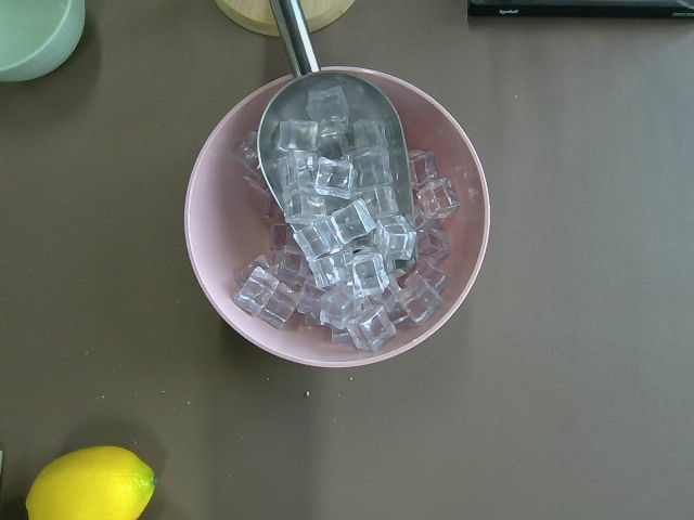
What's the camera depth reading for the spot at (416, 472) (m)?
0.395 meters

From this vantage point, how far off is the spot at (297, 256) (m)?
0.357 meters

Work out how far the spot at (619, 399) is from the camera's viewpoint. (Unit: m)
0.394 meters

What's the distance to the spot at (272, 167) from the camera position (m)?
0.339 meters

Kindly provide the distance between the spot at (619, 399) and the spot at (389, 261). (Unit: m)
0.225 meters

Compute the depth of the spot at (389, 261) in camera coordinates. (Unit: m)
0.332 meters

What is the true 3D distance from the spot at (416, 472) to the spot at (268, 323) (m)?
0.170 meters

